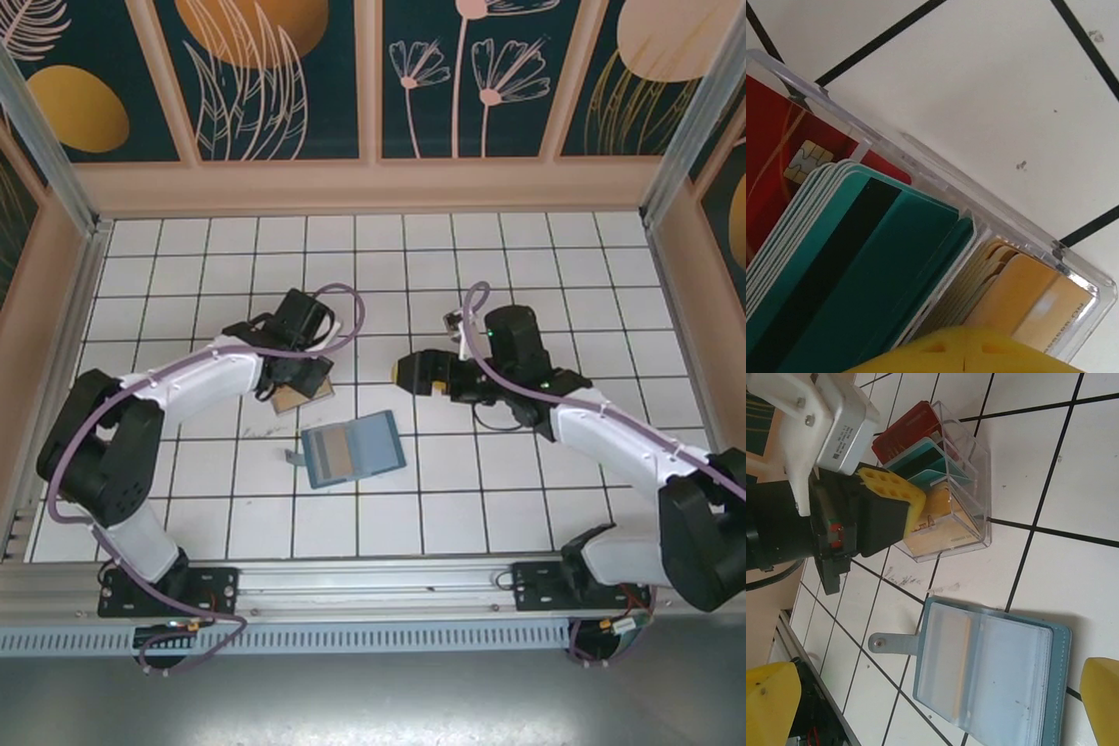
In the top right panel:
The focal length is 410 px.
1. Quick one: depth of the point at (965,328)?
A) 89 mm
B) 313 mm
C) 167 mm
A
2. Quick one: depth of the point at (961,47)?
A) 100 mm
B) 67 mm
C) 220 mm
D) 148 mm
D
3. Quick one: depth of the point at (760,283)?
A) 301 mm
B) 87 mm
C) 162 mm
B
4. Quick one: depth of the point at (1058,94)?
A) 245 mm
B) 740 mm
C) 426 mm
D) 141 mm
D
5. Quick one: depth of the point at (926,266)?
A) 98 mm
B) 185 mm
A
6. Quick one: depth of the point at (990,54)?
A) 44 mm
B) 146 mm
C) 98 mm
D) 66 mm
B
